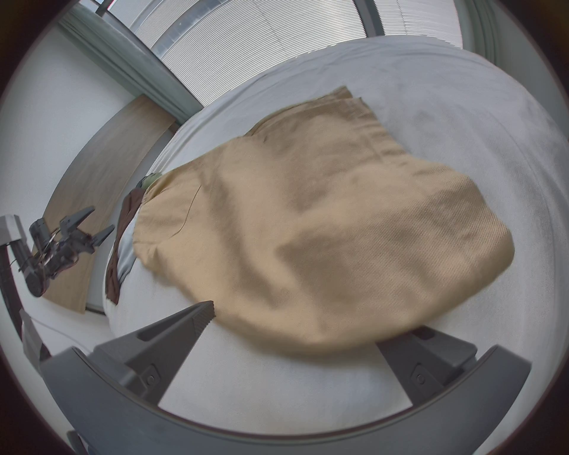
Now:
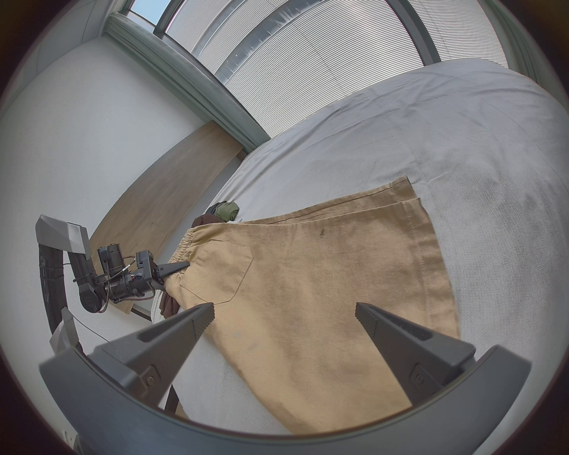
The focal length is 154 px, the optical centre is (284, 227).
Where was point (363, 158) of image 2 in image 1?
[266, 109]
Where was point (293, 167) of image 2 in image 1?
[212, 129]
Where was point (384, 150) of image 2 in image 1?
[286, 100]
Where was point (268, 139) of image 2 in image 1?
[201, 108]
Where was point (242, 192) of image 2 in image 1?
[169, 162]
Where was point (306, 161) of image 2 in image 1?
[223, 122]
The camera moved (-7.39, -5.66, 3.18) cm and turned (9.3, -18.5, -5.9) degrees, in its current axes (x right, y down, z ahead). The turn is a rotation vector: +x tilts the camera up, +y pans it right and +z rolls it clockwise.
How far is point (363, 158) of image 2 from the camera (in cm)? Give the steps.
In image 1: (266, 109)
Lens distortion: too large to triangulate
Depth by eye ≈ 26.1 cm
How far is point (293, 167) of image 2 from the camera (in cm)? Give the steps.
In image 1: (212, 129)
Lens distortion: too large to triangulate
Depth by eye ≈ 44.5 cm
